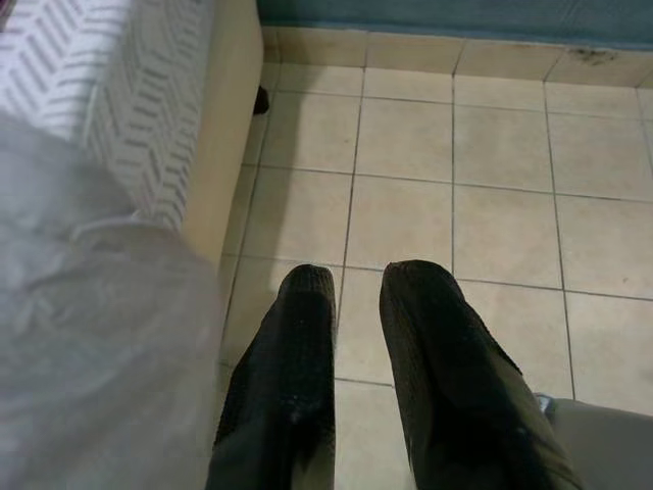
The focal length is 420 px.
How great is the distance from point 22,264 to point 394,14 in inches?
29.55

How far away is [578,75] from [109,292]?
967mm

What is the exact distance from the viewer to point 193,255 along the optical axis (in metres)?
0.49

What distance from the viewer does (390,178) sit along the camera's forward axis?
2.652 feet

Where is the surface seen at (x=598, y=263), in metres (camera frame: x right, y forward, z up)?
(0.496, 0.761, -0.034)

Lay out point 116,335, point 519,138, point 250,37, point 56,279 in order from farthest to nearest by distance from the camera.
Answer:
point 519,138 > point 250,37 > point 116,335 > point 56,279

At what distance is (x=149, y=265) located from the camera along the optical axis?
408 mm

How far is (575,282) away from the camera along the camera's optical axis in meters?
0.75

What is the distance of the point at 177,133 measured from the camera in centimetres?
45.1

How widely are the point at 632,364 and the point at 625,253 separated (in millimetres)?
205

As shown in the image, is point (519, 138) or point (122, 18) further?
point (519, 138)

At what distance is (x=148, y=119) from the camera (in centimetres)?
40.1

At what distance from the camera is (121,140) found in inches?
14.48

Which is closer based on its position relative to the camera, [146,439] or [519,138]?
[146,439]

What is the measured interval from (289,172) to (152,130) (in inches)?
16.40

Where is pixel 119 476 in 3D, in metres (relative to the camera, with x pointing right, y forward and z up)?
(-0.188, 0.370, -0.207)

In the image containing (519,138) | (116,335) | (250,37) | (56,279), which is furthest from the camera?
(519,138)

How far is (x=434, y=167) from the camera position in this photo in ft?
2.68

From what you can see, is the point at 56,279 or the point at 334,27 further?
the point at 334,27

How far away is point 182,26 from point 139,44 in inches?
3.61

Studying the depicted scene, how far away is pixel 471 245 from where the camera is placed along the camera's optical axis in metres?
0.77

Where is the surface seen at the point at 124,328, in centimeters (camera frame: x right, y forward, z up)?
(-18.5, 37.4, -7.5)

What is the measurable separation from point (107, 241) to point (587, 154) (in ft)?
2.88
